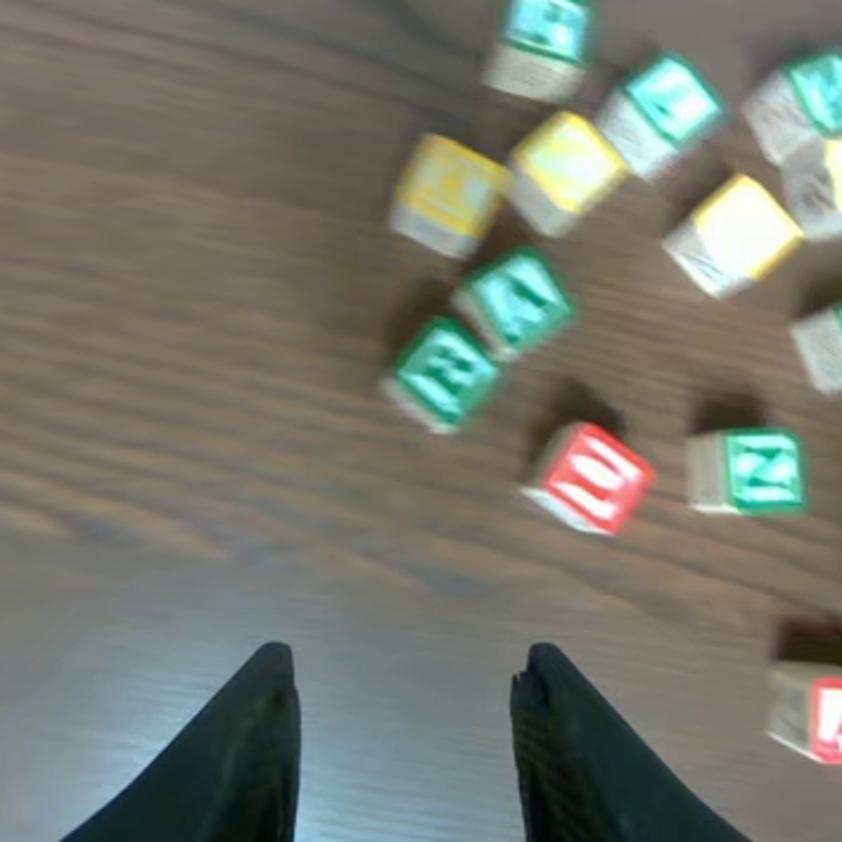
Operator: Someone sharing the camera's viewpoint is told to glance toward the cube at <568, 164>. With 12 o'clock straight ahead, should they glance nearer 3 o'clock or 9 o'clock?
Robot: 3 o'clock.
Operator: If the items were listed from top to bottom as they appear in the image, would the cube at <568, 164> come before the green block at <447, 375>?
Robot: Yes.
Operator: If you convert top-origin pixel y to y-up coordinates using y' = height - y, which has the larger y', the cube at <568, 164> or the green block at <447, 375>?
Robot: The cube.
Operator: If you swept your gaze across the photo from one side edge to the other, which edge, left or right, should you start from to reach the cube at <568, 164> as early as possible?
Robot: Right.
